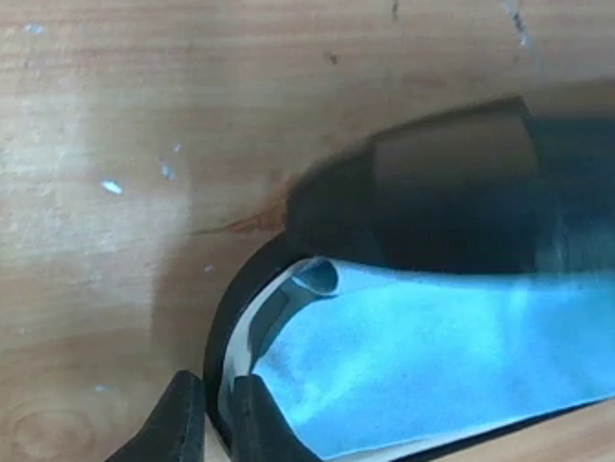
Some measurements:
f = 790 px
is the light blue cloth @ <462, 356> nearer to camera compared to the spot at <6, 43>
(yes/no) no
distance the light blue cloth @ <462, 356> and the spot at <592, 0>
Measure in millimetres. That's roughly 89 millimetres.
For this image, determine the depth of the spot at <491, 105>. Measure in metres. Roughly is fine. The spot at <491, 105> sits about 0.17 metres away.
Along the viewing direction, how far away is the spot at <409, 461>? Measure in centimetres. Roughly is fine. Estimated at 19 centimetres.
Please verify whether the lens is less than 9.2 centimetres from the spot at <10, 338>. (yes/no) no
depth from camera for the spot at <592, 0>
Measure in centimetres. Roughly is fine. Depth: 20 centimetres.
